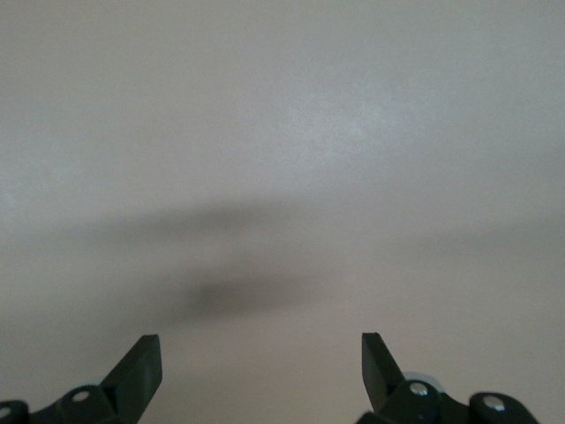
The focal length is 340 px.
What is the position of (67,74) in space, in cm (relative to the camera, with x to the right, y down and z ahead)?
(-20.8, -13.3, 32.4)

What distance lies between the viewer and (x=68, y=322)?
13.97 inches

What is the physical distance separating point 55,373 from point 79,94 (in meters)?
0.29

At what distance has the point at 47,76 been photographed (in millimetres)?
324

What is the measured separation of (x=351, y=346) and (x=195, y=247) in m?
0.19

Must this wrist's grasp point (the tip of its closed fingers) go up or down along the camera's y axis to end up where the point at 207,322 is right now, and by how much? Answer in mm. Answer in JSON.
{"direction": "down", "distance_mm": 55}

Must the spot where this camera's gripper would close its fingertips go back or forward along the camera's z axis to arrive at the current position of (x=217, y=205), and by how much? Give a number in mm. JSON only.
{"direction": "forward", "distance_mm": 178}

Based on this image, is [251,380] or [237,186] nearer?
[237,186]

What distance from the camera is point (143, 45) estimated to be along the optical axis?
0.32 metres

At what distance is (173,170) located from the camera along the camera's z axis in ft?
1.10

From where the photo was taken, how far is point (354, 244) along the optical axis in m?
0.35

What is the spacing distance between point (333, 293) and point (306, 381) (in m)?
0.10

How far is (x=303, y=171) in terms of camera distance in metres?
0.34

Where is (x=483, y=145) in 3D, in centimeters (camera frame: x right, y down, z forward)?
(19.8, -6.8, 33.7)

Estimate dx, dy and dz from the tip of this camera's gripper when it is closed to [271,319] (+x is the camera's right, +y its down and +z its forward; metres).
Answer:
(-0.003, 0.051, 0.193)

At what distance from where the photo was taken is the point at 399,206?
344 mm

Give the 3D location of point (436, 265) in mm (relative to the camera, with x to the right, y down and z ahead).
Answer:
(157, 54, 352)

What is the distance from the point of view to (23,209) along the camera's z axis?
0.34 meters

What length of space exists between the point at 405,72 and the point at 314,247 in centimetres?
19.2

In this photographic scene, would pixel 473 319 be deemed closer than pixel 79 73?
No

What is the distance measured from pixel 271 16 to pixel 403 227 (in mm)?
242

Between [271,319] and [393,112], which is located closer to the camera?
[393,112]

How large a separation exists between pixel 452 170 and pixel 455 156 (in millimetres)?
14

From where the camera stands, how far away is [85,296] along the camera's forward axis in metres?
0.35

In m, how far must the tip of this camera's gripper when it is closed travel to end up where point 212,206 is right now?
0.20
